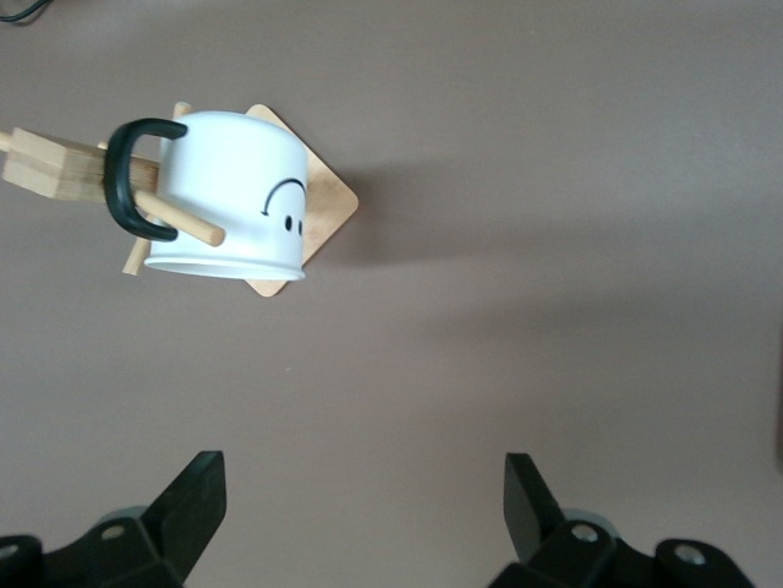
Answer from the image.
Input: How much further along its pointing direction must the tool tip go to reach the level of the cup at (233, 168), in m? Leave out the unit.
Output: 0.108
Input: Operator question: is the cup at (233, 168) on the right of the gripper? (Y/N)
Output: N
